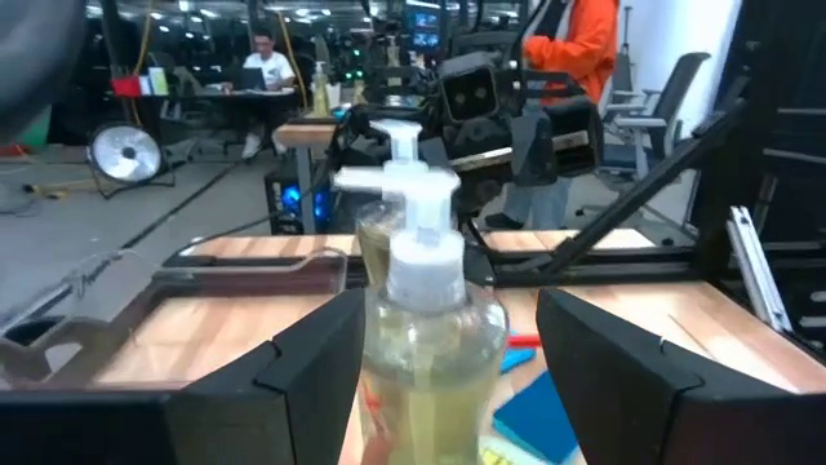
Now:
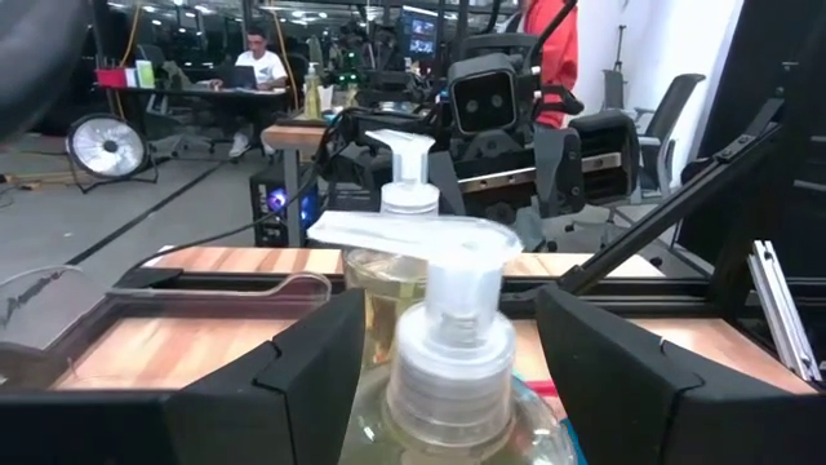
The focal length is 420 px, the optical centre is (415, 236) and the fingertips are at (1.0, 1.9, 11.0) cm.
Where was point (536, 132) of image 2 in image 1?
[517, 117]
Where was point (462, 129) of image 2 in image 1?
[453, 118]
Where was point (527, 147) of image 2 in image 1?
[508, 131]
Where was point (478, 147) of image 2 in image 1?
[466, 133]
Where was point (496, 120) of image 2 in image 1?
[481, 109]
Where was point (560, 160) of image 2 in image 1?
[533, 140]
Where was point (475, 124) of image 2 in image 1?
[463, 113]
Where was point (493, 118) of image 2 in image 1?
[478, 107]
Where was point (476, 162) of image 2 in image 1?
[465, 145]
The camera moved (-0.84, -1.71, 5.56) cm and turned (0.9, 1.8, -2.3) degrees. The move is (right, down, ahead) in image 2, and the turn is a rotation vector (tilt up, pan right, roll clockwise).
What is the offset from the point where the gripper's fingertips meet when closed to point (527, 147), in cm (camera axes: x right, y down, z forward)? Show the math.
Same point in image 1: (508, 131)
Lens distortion: small
Corrected for the turn = (508, 131) rotated by (-0.9, -1.8, 2.3) degrees = (498, 142)
Disparity in x = 498 − 527 = -29 px
Pixels from centre = 498 − 415 = 83 px
Depth = (focal length × move right − pixels from centre × move ahead) ÷ disparity = (420 × (-0.84) − 83 × 5.56) ÷ (-29) = (-352.8 − 461.48) ÷ (-29) = -814.28 ÷ (-29) = 28.1 cm
Right of the camera = (x − centre x) × depth ÷ focal length = (527 − 415) × 28.1 ÷ 420 = 7.5 cm
Down from the camera = (y − centre y) × depth ÷ focal length = (147 − 236) × 28.1 ÷ 420 = -6.0 cm
Offset = (right, down, depth) − fingertips = (7.5, -6.0, 28.1) − (1.0, 1.9, 11.0) = (6.5, -7.9, 17.1) cm
Between the fingers? no
